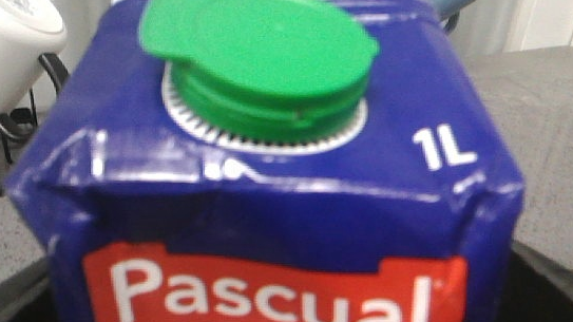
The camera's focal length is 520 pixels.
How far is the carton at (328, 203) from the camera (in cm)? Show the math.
True size ≈ 5.9 cm
Edges: (13, 203), (521, 203)
Size in pixels = 521 − 13 = 508 px
Depth = focal length × true size / size in pixels = 520 × 5.9 / 508 = 6.0 cm
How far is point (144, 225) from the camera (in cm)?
6.0
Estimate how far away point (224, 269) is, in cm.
6.3
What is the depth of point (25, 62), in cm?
34.2
